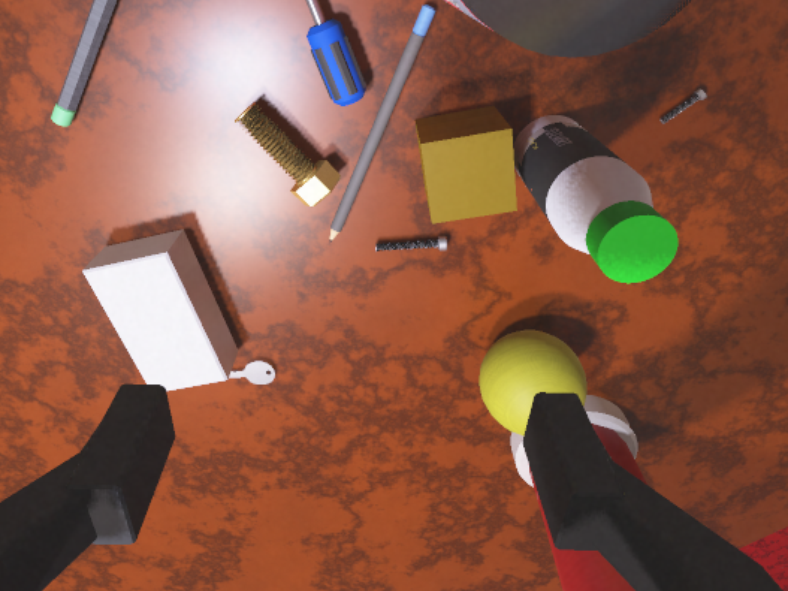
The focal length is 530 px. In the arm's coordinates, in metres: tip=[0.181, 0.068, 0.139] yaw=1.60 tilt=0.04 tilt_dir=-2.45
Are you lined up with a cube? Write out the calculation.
Cube: at (467, 163)
Spot straight below the gripper: (366, 142)
Offset right in the picture ~ 0.051 m
Offset up in the picture ~ 0.003 m
Picture right, in the arm's axes = (cos(yaw), sin(yaw)) = (cos(1.60), sin(1.60)) = (-0.029, 1.000)
Picture up, in the arm's axes = (-sin(yaw), cos(yaw)) = (-1.000, -0.029)
Move = offset right * picture right + offset up * picture up = 0.051 * (-0.029, 1.000) + 0.003 * (-1.000, -0.029) = (-0.004, 0.051) m
Goal = tip + move = (0.181, 0.068) + (-0.004, 0.051) = (0.177, 0.119) m
Length of the move = sqrt((-0.004)**2 + 0.051**2) = 0.051 m
Lined up (within 0.02 m)? 0.051 >= 0.02, so no
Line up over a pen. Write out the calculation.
Pen: at (383, 117)
Spot straight below the gripper: (366, 142)
Offset right in the picture ~ 0.009 m
Offset up in the picture ~ 0.015 m
Picture right, in the arm's axes = (cos(yaw), sin(yaw)) = (cos(1.60), sin(1.60)) = (-0.029, 1.000)
Picture up, in the arm's axes = (-sin(yaw), cos(yaw)) = (-1.000, -0.029)
Move = offset right * picture right + offset up * picture up = 0.009 * (-0.029, 1.000) + 0.015 * (-1.000, -0.029) = (-0.015, 0.009) m
Goal = tip + move = (0.181, 0.068) + (-0.015, 0.009) = (0.166, 0.077) m
Length of the move = sqrt((-0.015)**2 + 0.009**2) = 0.017 m
Lined up already (within 0.02 m)? 0.017 < 0.02, so yes
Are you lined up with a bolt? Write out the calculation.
Bolt: at (290, 157)
Spot straight below the gripper: (366, 142)
Offset right in the picture ~ -0.041 m
Offset up in the picture ~ -0.007 m
Picture right, in the arm's axes = (cos(yaw), sin(yaw)) = (cos(1.60), sin(1.60)) = (-0.029, 1.000)
Picture up, in the arm's axes = (-sin(yaw), cos(yaw)) = (-1.000, -0.029)
Move = offset right * picture right + offset up * picture up = -0.041 * (-0.029, 1.000) + (-0.007) * (-1.000, -0.029) = (0.008, -0.041) m
Goal = tip + move = (0.181, 0.068) + (0.008, -0.041) = (0.189, 0.027) m
Length of the move = sqrt(0.008**2 + (-0.041)**2) = 0.042 m
Lined up (within 0.02 m)? 0.042 >= 0.02, so no
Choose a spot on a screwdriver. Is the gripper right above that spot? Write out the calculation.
Screwdriver: at (326, 38)
Spot straight below the gripper: (366, 142)
Offset right in the picture ~ -0.021 m
Offset up in the picture ~ 0.057 m
Picture right, in the arm's axes = (cos(yaw), sin(yaw)) = (cos(1.60), sin(1.60)) = (-0.029, 1.000)
Picture up, in the arm's axes = (-sin(yaw), cos(yaw)) = (-1.000, -0.029)
Move = offset right * picture right + offset up * picture up = -0.021 * (-0.029, 1.000) + 0.057 * (-1.000, -0.029) = (-0.056, -0.023) m
Goal = tip + move = (0.181, 0.068) + (-0.056, -0.023) = (0.125, 0.045) m
Length of the move = sqrt((-0.056)**2 + (-0.023)**2) = 0.061 m
Lined up (within 0.02 m)? 0.061 >= 0.02, so no
